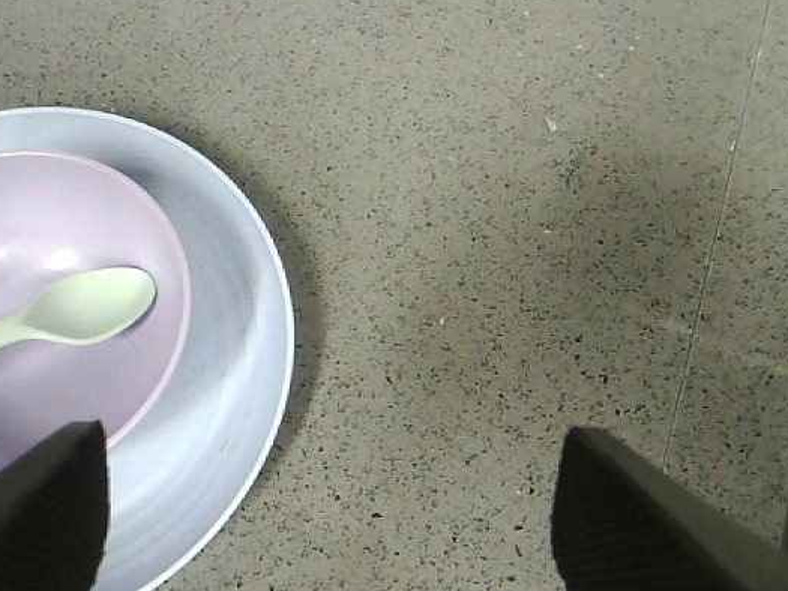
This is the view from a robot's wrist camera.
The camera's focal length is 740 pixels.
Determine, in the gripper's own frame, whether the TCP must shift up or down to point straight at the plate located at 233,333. down
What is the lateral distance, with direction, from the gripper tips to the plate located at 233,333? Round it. left 5 centimetres
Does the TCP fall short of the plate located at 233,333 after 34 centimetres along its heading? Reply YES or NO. NO
